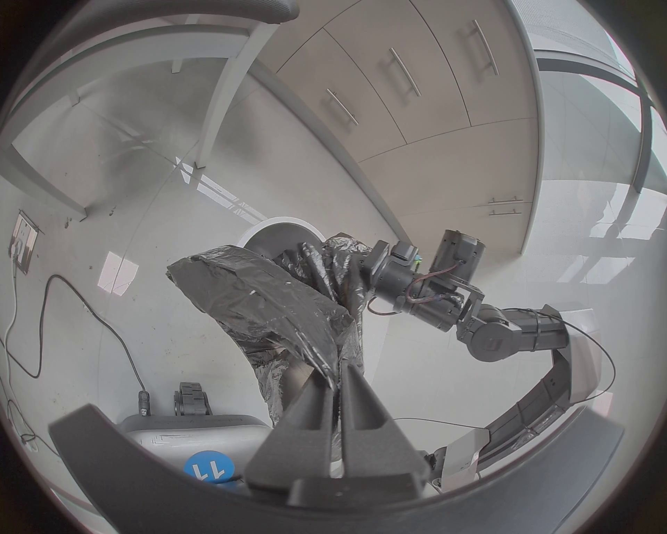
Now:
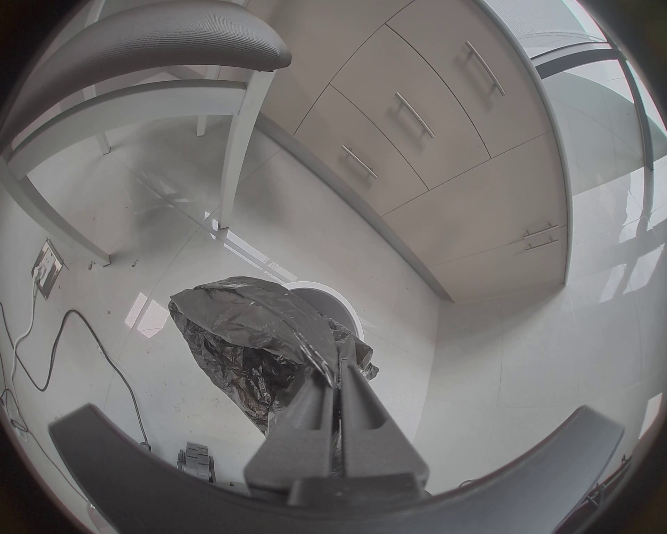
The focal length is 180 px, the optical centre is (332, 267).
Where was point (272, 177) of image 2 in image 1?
[249, 115]
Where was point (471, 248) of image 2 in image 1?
[438, 205]
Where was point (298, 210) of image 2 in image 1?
[275, 150]
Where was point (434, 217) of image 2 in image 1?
[408, 170]
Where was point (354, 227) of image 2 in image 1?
[329, 171]
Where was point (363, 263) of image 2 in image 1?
[336, 206]
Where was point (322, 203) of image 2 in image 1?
[299, 144]
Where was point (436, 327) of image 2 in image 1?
hidden
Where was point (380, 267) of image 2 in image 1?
[352, 211]
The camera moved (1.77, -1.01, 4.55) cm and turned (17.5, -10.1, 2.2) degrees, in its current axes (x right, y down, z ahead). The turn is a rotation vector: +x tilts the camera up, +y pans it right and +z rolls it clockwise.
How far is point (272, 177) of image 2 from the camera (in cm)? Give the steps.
Same point in image 1: (249, 115)
Lens distortion: too large to triangulate
Depth ≈ 58.0 cm
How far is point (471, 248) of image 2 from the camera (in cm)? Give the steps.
Same point in image 1: (438, 205)
Lens distortion: too large to triangulate
Depth ≈ 63.9 cm
